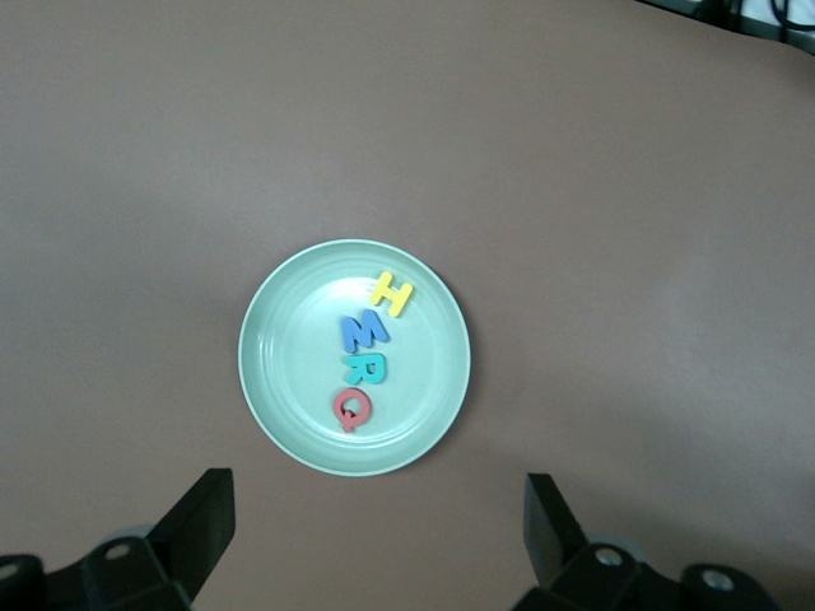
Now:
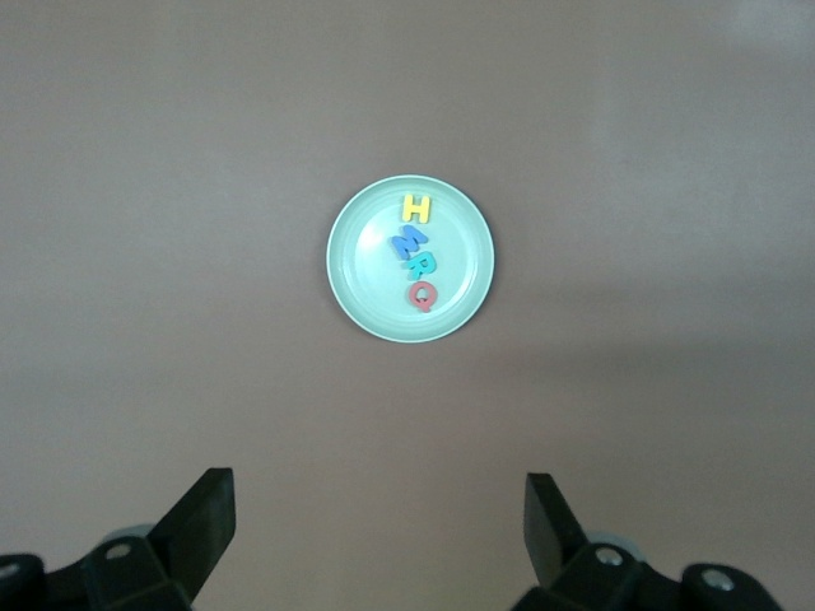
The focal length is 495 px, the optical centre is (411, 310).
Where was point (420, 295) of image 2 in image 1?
[349, 407]
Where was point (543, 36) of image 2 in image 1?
[645, 142]
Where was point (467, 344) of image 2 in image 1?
[386, 496]
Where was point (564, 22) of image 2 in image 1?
[681, 136]
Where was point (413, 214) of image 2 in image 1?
[383, 299]
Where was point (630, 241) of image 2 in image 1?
[662, 457]
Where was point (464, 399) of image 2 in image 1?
[351, 566]
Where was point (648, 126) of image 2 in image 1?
[745, 314]
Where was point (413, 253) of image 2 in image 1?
[362, 349]
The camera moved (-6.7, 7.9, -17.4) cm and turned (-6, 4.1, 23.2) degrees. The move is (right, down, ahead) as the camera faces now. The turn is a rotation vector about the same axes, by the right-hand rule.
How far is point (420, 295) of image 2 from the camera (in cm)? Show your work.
Same point in image 1: (349, 407)
Lens distortion: small
Corrected for the turn = (349, 407) rotated by (6, -4.1, -23.2) degrees = (348, 379)
Parallax in y = 379 - 295 = 84 px
Pixels from centre = 379 - 310 = 69 px
Depth = (focal length · move down - pixels from centre · move ahead) / parallax = (495 · 7.9 - 69 · (-17.4)) / 84 = (3910.5 - (-1200.6)) / 84 = 5111.1 / 84 = 60.8 cm
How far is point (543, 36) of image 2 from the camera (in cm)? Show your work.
Same point in image 1: (645, 142)
Lens distortion: small
Corrected for the turn = (645, 142) rotated by (6, -4.1, -23.2) degrees = (518, 13)
Parallax in x = 518 - 543 = -25 px
Pixels from centre = 518 - 411 = 107 px
Depth = (focal length · move right - pixels from centre · move ahead) / parallax = (495 · (-6.7) - 107 · (-17.4)) / (-25) = (-3316.5 - (-1861.8)) / (-25) = -1454.7 / (-25) = 58.2 cm
